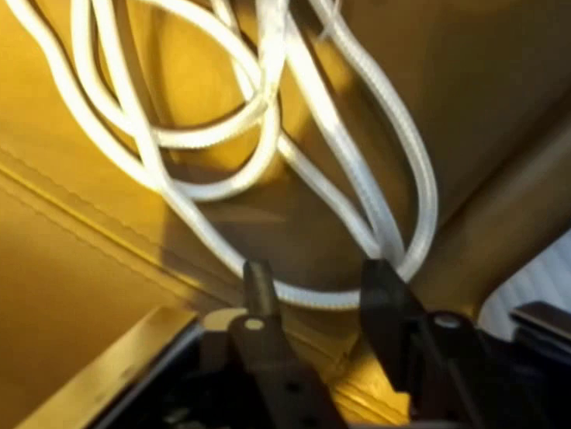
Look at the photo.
| camera depth of the point at (106, 250) | 21cm |
| the point at (32, 95) depth from viewpoint | 20cm |
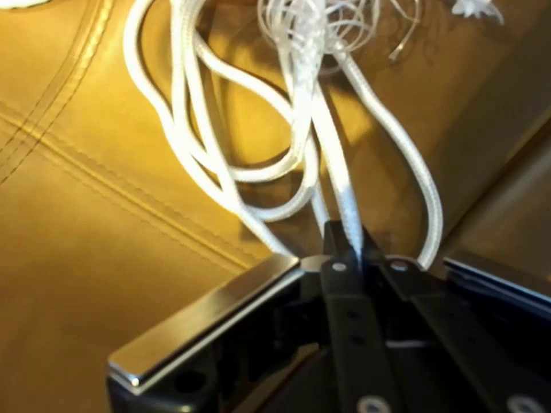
| camera depth of the point at (402, 349) | 10cm |
| the point at (352, 76) depth from viewpoint | 19cm |
